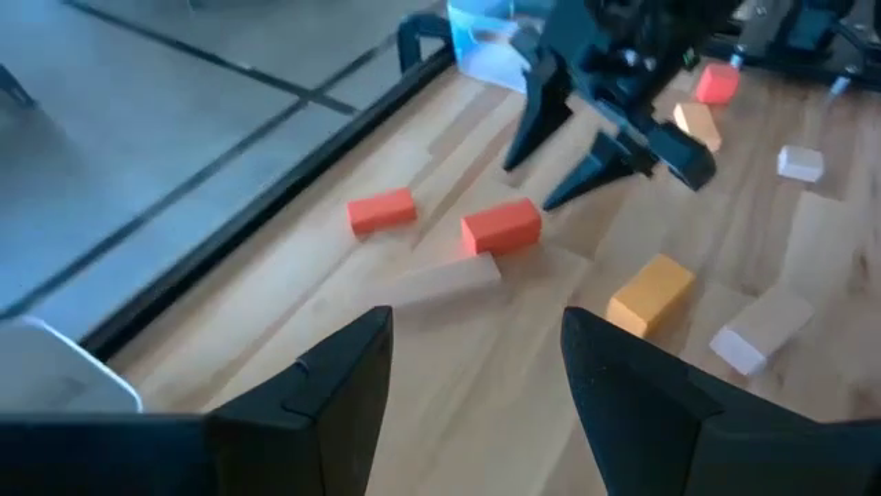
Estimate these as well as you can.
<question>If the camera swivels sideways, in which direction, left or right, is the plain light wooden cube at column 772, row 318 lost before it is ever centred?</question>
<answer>Left</answer>
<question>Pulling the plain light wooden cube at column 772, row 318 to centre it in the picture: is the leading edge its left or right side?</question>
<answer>Left</answer>
